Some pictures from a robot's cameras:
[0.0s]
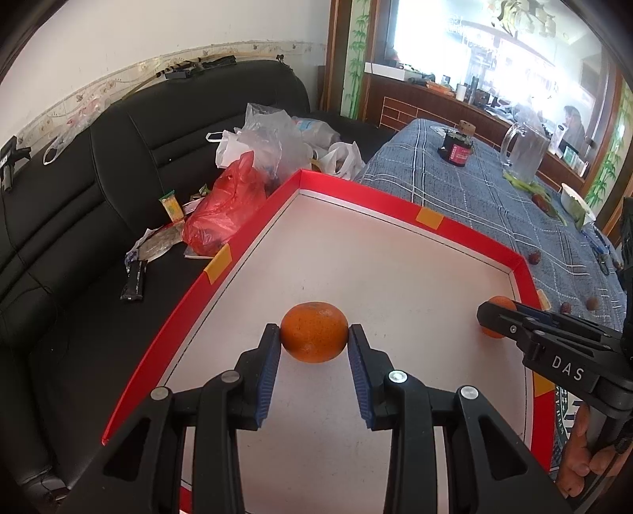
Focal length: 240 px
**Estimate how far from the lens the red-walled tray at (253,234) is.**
17.3 cm.

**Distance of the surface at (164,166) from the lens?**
66.0 cm.

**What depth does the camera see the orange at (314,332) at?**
10.7 cm.

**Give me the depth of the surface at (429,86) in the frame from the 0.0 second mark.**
78.6 cm.

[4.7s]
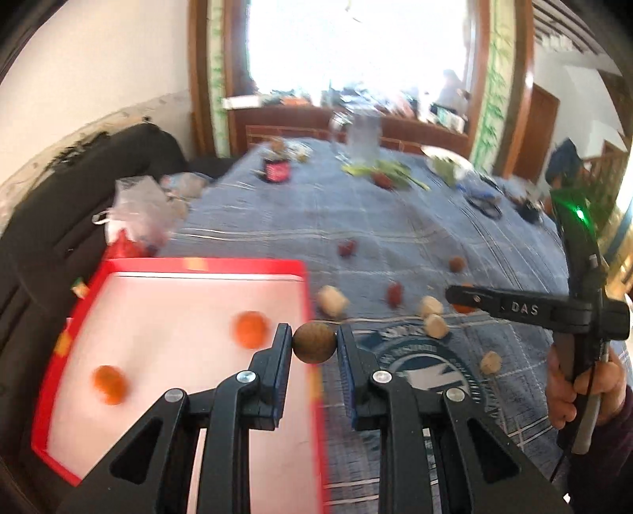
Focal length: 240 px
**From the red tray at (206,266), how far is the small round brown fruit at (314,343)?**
19.3 cm.

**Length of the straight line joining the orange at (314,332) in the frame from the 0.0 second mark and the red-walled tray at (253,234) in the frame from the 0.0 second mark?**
9.6 cm.

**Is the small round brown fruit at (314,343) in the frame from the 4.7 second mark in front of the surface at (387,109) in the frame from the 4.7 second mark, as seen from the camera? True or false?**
True.

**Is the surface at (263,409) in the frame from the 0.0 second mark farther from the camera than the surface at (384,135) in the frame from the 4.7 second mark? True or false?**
False.

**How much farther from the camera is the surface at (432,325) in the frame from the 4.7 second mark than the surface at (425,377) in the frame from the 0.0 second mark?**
9.0 cm.

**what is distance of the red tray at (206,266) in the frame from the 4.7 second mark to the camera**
25.9 cm.

